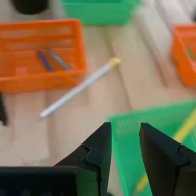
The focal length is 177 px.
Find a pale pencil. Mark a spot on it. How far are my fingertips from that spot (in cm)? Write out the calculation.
Where the fingertips would meet: at (129, 128), depth ≈ 10.9 cm
Pale pencil: at (80, 86), depth ≈ 30.3 cm
Ahead = object depth − fingertip depth = 30.3 − 10.9 = 19.4 cm
Right of the fingertips ≈ -6.4 cm
Down from the fingertips ≈ -3.9 cm
Total distance = √(ahead² + right² + down²) = √(19.4² + (-6.4)² + (-3.9)²) = 20.8 cm
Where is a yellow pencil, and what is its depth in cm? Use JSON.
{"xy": [191, 124], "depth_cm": 23.7}
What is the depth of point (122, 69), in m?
0.333
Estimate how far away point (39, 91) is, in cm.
29.5
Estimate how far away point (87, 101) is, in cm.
29.5
